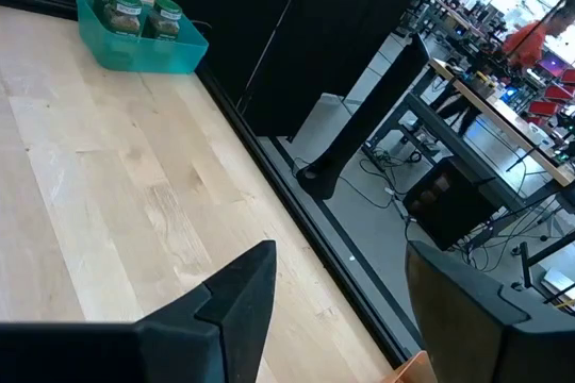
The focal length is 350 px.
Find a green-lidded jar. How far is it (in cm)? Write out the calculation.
Location: (162, 27)
Opposite edges: (148, 16), (178, 22)
Size in the image = sqrt((178 - 148)^2 + (22 - 16)^2) = 31 px
Physical size ≈ 4.8 cm
Distance = focal length * physical size / size in the image = 350 * 4.8 / 31 = 54.2 cm
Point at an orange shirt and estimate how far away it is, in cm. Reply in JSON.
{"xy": [526, 56], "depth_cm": 274.5}
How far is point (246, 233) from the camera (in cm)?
47.5
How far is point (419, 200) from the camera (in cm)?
242.7
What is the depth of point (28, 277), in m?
0.31
